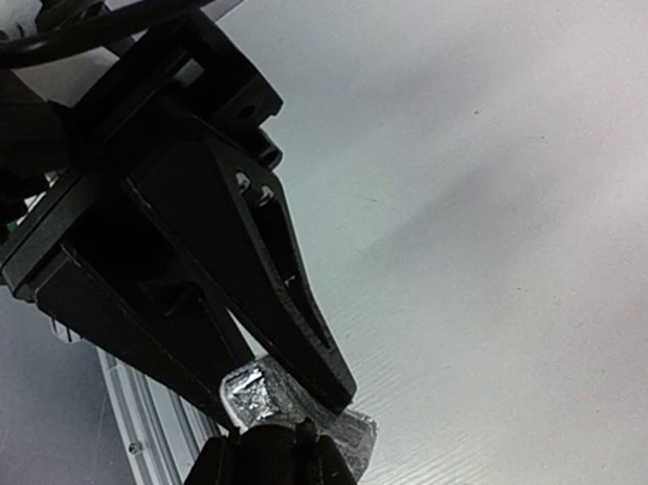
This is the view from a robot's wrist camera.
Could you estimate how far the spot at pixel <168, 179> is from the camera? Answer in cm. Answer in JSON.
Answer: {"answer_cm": 10.6}
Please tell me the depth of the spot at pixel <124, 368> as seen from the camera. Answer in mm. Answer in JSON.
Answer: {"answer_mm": 432}
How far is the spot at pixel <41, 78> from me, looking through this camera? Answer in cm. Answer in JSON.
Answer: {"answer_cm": 9.1}
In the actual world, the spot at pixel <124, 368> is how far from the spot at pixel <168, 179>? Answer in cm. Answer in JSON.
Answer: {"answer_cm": 38.6}
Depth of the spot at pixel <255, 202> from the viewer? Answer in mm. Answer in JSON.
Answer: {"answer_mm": 142}
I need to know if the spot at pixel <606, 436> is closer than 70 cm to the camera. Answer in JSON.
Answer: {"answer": true}
